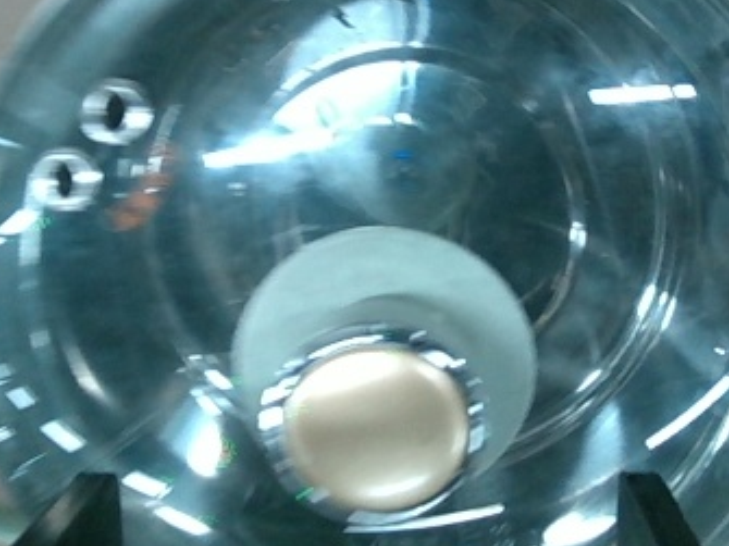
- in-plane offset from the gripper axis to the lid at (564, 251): 0.056 metres to the right and 0.027 metres up.
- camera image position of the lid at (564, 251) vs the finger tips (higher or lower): Higher.
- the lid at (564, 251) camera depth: 0.275 metres.
